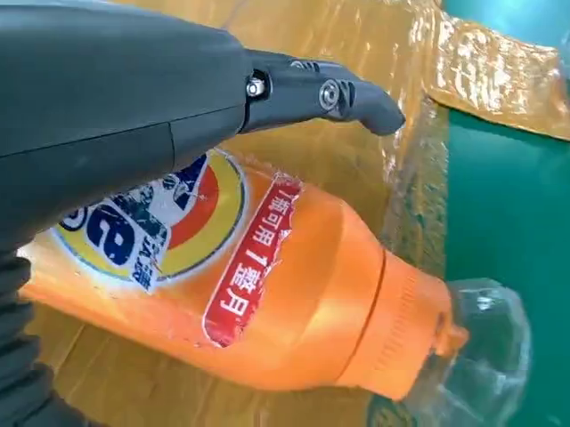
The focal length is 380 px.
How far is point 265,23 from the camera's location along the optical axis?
0.875 ft

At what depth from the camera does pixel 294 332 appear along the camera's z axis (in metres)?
0.10

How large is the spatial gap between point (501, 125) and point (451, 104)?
36 mm

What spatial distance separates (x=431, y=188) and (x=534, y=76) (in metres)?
0.14

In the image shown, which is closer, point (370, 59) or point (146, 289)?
point (146, 289)

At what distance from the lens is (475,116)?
0.25 m

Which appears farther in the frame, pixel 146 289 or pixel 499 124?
pixel 499 124

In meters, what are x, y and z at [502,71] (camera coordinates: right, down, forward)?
(0.153, -0.100, 0.264)

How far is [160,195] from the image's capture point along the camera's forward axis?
114 mm

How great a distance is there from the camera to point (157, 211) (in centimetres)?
11.3

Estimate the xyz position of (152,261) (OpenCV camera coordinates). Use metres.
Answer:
(-0.038, 0.014, 0.111)

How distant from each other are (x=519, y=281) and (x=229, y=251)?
16.2 cm

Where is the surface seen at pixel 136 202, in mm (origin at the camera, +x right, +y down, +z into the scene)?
(-44, -3, 113)

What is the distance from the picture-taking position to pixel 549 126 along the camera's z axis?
24.7 cm

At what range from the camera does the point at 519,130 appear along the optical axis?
0.807 ft

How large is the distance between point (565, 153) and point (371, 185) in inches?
5.47

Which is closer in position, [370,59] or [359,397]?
[359,397]

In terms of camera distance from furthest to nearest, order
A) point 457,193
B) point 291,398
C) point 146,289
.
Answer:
1. point 457,193
2. point 291,398
3. point 146,289

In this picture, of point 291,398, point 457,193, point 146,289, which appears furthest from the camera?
point 457,193

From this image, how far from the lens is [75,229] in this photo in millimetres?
112

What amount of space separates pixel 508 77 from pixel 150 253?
0.27 metres

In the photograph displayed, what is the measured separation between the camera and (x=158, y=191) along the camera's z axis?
11.4 centimetres

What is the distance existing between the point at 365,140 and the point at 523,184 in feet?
0.33
